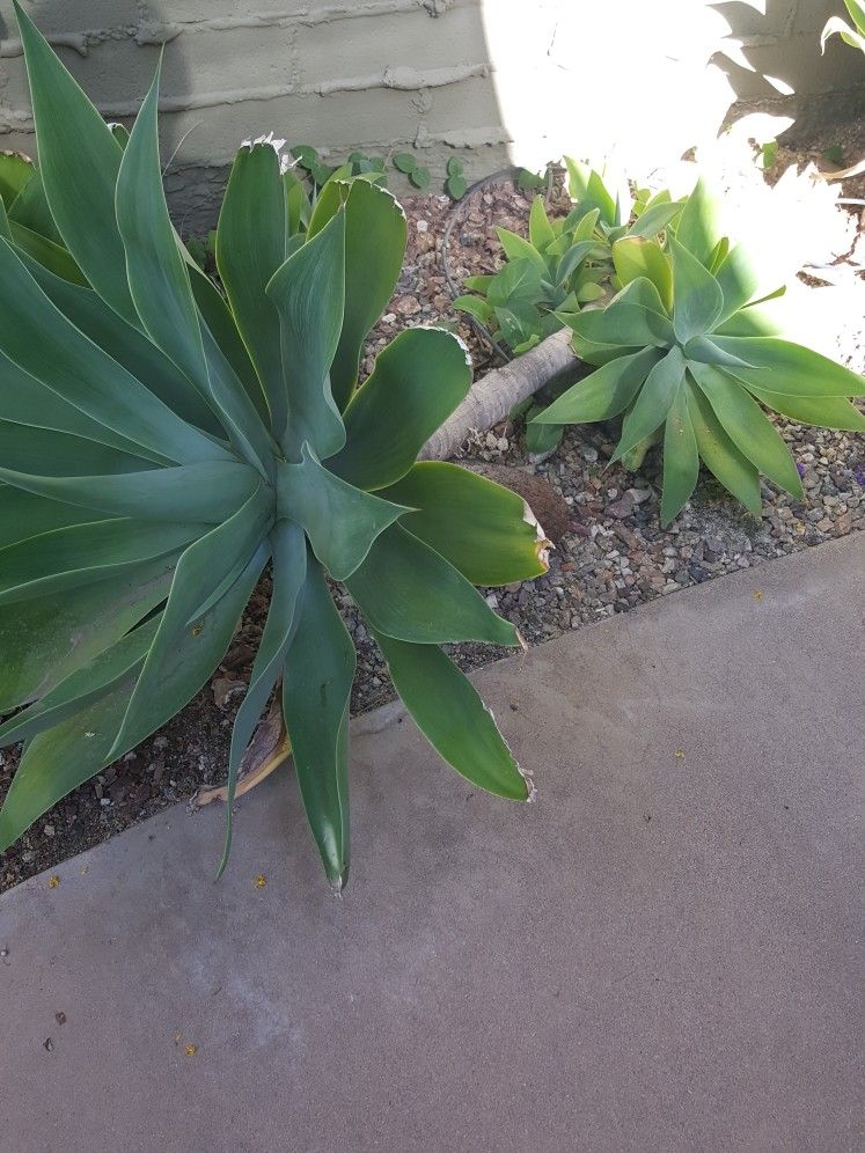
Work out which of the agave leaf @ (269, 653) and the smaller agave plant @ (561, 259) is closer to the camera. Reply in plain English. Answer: Between the agave leaf @ (269, 653) and the smaller agave plant @ (561, 259), the one closer to the camera is the agave leaf.
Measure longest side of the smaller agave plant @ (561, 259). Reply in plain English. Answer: A ruler laid along the smaller agave plant @ (561, 259) would read about 0.34 m.
